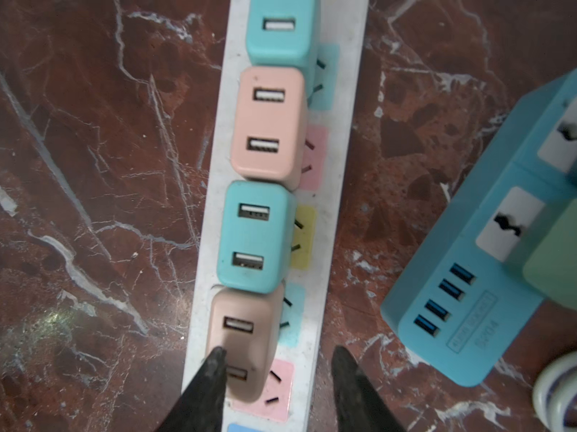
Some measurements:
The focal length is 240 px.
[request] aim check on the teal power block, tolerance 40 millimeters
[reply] no
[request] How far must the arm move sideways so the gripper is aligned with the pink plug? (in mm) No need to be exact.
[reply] 11 left
